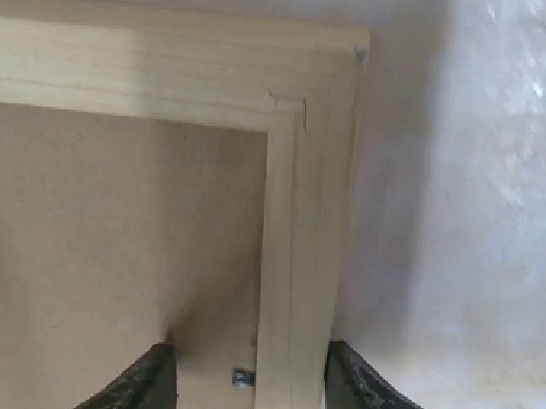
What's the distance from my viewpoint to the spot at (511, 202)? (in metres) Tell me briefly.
0.125m from the camera.

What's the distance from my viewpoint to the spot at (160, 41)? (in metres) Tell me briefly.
0.111m from the camera.

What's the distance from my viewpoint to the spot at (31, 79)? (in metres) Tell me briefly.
0.118m from the camera.

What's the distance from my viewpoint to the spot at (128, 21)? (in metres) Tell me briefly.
0.113m from the camera.

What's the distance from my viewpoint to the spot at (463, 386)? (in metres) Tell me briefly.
0.151m from the camera.

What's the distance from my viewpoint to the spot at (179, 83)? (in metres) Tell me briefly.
0.114m from the camera.

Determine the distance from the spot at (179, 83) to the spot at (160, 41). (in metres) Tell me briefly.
It's about 0.008m.

